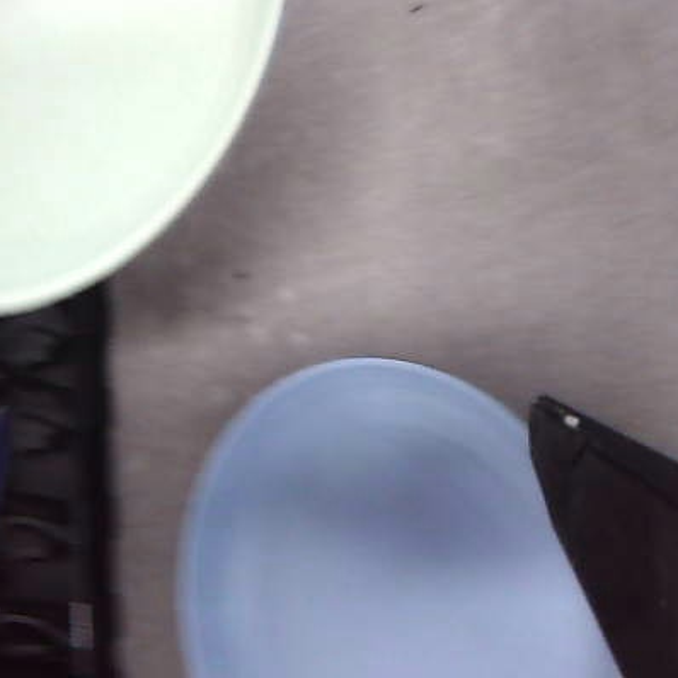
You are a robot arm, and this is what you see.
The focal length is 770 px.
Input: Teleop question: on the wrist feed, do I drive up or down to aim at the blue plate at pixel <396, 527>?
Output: In image space, the end effector points at the blue plate at pixel <396, 527> after moving down.
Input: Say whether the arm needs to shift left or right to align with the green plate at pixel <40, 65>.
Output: The side of the gripper that the green plate at pixel <40, 65> is on is the left.
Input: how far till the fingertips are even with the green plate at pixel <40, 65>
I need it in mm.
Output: The forward distance from the fingertips along the tool axis to the green plate at pixel <40, 65> is 204mm.
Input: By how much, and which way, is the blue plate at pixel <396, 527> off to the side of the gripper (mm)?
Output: Measured left/right from the fingertips, the blue plate at pixel <396, 527> sits 53mm right.
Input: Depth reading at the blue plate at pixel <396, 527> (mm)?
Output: Measured from the camera, the blue plate at pixel <396, 527> is 331mm away.
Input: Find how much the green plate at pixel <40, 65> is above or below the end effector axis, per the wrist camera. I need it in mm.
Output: The gripper's vertical error to the green plate at pixel <40, 65>, expressed in its own frame, is 40mm up.
